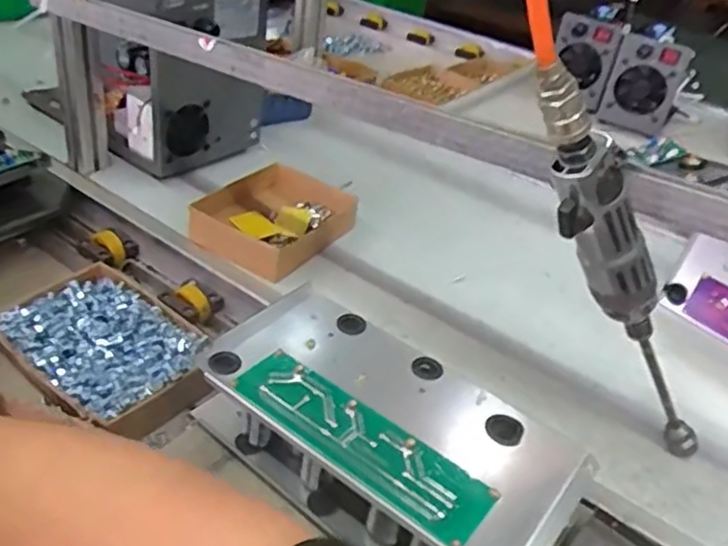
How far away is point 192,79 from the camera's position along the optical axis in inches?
31.34

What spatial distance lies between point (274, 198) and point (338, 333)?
1.060 ft

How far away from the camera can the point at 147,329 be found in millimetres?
696

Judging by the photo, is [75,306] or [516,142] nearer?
[516,142]

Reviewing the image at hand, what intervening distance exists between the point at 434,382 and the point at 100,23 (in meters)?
0.512

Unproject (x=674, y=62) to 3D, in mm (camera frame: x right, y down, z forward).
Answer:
(543, -368, 1220)

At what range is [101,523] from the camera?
0.208m

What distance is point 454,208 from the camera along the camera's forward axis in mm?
957

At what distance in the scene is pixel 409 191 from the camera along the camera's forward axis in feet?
3.238

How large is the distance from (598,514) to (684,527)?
81 mm

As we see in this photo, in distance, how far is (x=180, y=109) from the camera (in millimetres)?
824

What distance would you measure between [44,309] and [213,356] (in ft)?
0.850

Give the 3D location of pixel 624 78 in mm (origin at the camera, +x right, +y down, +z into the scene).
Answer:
(476, -358, 1274)

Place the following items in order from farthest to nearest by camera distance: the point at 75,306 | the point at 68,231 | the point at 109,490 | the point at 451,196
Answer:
the point at 451,196 > the point at 68,231 > the point at 75,306 > the point at 109,490

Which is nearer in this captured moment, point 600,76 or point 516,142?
point 516,142

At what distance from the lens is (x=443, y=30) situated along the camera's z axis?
5.597 feet

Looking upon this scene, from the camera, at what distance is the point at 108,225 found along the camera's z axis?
0.820 m

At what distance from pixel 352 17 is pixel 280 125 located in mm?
865

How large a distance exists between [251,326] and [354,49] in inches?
50.76

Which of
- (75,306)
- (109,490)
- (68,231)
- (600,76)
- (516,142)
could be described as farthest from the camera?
(600,76)

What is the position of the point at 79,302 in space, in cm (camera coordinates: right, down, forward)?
(-30.4, 3.1, 70.9)

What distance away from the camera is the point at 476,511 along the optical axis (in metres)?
0.465

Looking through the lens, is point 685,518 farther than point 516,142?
Yes
